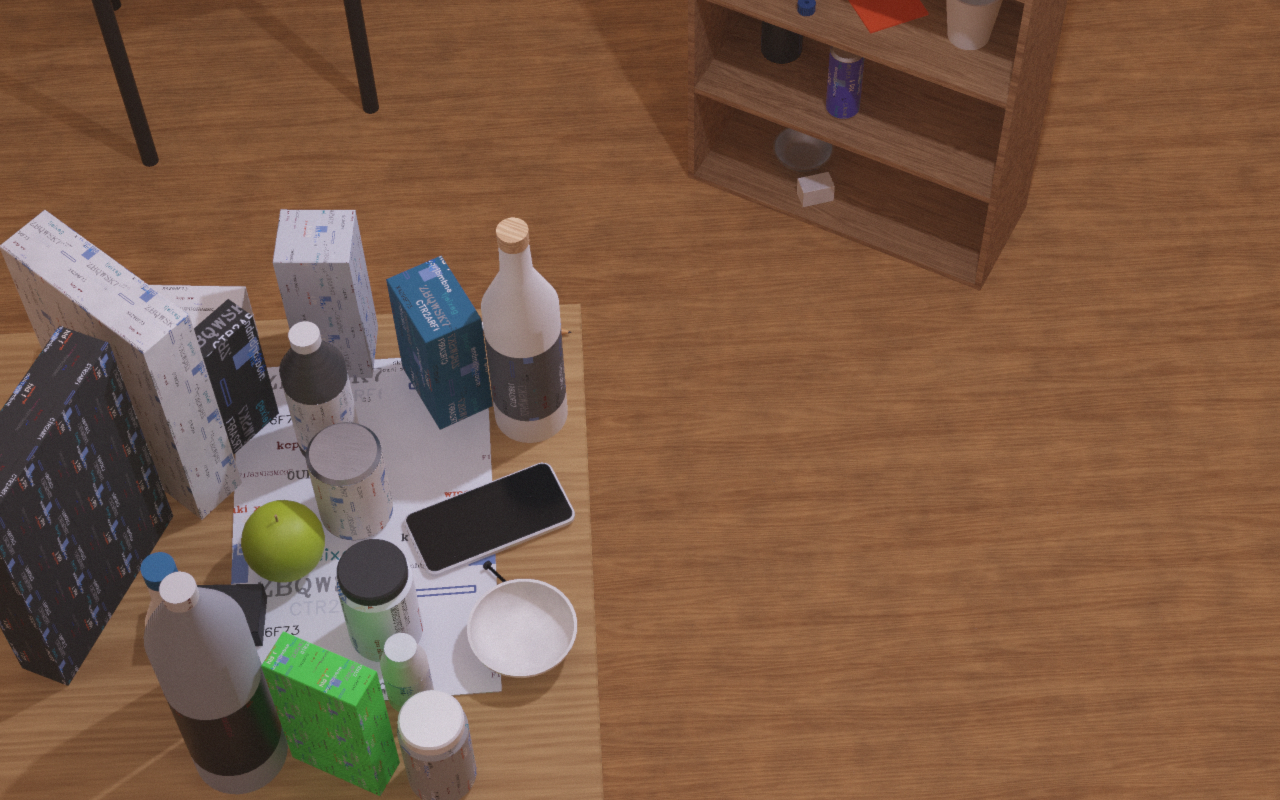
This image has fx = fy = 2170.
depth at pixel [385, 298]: 347 centimetres
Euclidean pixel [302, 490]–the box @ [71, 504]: 29 centimetres
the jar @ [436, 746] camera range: 192 centimetres
